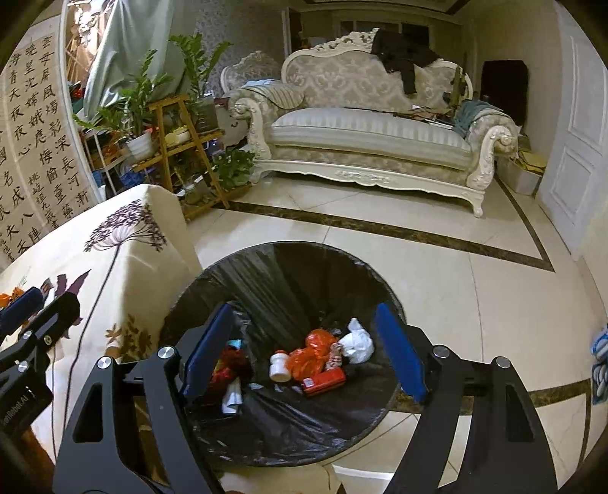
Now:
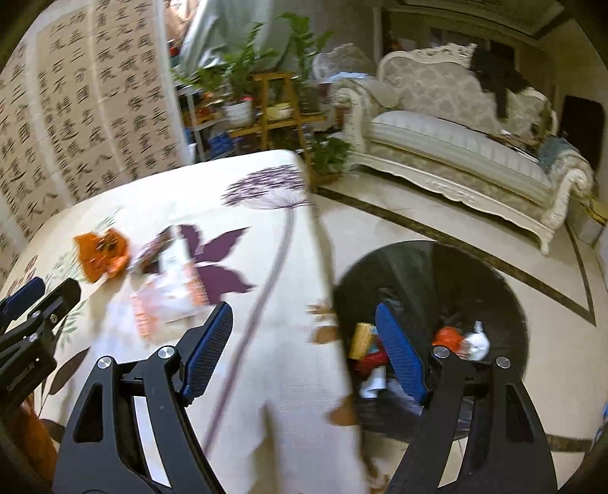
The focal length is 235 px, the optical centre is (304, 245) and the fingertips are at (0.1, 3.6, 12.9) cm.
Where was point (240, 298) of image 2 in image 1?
[75, 329]
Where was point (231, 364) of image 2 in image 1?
[68, 380]
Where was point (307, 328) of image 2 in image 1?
[104, 349]
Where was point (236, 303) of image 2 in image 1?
[72, 333]
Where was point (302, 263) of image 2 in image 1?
[110, 294]
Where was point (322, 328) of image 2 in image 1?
[108, 349]
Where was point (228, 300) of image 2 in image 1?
[69, 332]
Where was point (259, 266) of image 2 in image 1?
[88, 301]
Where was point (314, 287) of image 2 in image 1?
[111, 314]
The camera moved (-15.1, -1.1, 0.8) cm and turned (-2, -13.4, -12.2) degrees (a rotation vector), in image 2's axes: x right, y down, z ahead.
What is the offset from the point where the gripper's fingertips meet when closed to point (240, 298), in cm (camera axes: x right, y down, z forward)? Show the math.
Same point in image 1: (75, 329)
Lens distortion: too large to triangulate
Depth ≈ 17.9 cm
Right of the camera ≈ -5.2 cm
Down from the camera ≈ 4.2 cm
Offset = (right, down, depth) - fingertips = (-5.2, 4.2, 17.9) - (0.1, 3.6, 12.9) = (-5.3, 0.6, 5.0) cm
If I closed now, would that point be between the fingertips? no
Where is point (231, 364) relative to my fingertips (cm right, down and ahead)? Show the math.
Same point in image 1: (68, 380)
Lens distortion: too large to triangulate
Depth ≈ 13.9 cm
Right of the camera ≈ -5.0 cm
Down from the camera ≈ 8.0 cm
Offset = (right, down, depth) - fingertips = (-5.0, 8.0, 13.9) - (0.1, 3.6, 12.9) = (-5.1, 4.4, 1.0) cm
If I closed now, would that point be between the fingertips? no
